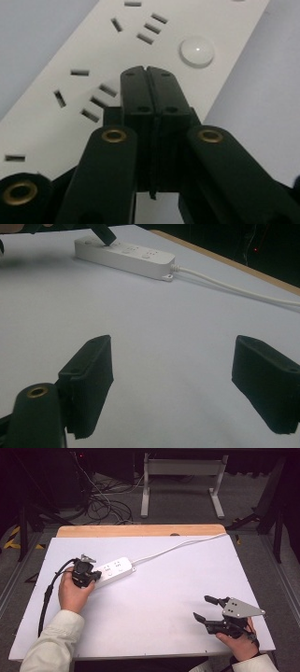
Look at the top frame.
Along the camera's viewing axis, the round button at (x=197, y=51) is 5.1 in out.
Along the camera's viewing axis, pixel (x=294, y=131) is 6.1 in out.
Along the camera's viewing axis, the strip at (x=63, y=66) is 4.9 in out.
